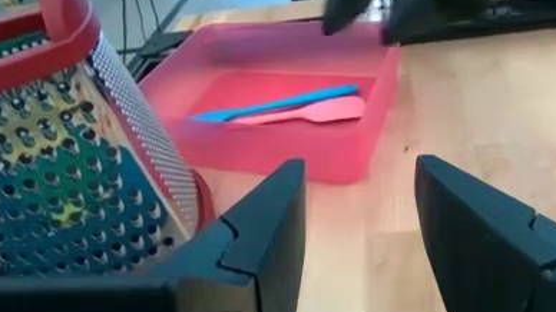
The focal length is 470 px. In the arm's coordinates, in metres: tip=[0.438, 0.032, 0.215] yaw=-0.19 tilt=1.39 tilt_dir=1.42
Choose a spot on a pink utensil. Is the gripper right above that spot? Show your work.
Pink utensil: pixel (336, 109)
Where the gripper would land: below the image
Error right in the image ≈ -0.024 m
Error up in the image ≈ 0.328 m
Image right, in the arm's axes = (cos(yaw), sin(yaw)) = (cos(-0.19), sin(-0.19)) = (0.982, -0.189)
Image up, in the arm's axes = (-sin(yaw), cos(yaw)) = (0.189, 0.982)
Move = error right · image right + error up · image up = -0.024 · (0.982, -0.189) + 0.328 · (0.189, 0.982) = (0.038, 0.327) m
Goal = tip + move = (0.438, 0.032) + (0.038, 0.327) = (0.476, 0.359) m
Distance to move = √(0.038² + 0.327²) = 0.329 m
Lined up (within 0.02 m)? 0.329 ≥ 0.02, so no
